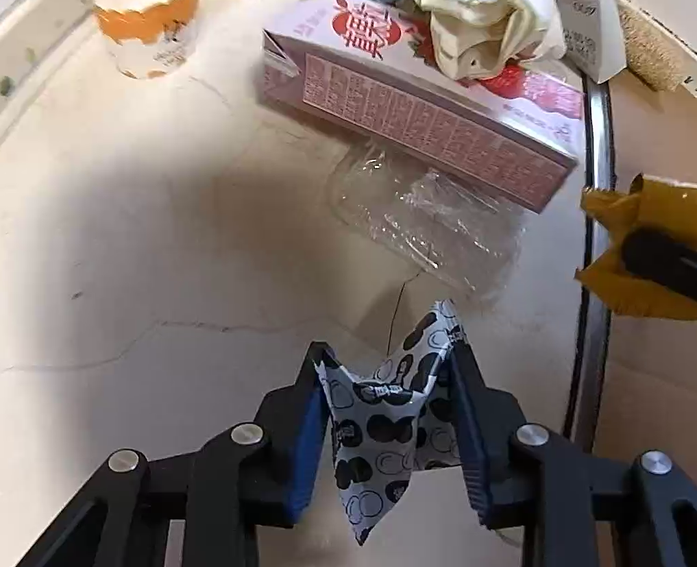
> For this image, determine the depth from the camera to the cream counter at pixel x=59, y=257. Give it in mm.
153 mm.
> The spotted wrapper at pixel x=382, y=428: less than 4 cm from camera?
No.
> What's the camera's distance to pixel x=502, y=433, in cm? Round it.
8 cm.
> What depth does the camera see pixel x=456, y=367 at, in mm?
103 mm.
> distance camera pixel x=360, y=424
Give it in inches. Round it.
4 in.
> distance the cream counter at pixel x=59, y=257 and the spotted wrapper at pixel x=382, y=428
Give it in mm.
148 mm.
